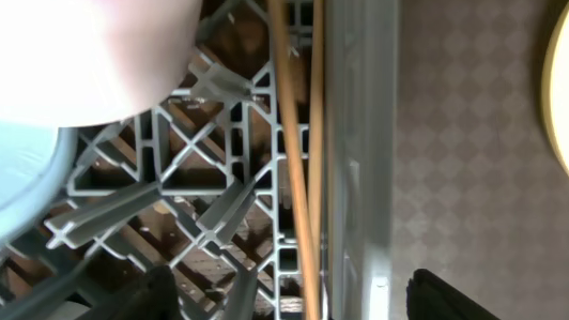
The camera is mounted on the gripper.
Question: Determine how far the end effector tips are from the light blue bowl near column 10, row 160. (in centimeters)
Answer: 11.6 cm

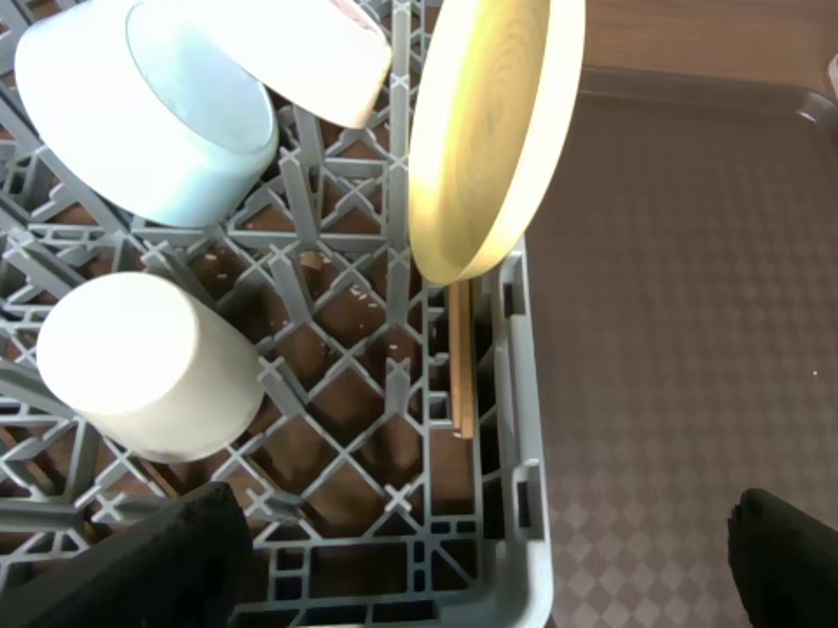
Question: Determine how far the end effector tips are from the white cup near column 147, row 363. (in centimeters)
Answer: 17.8 cm

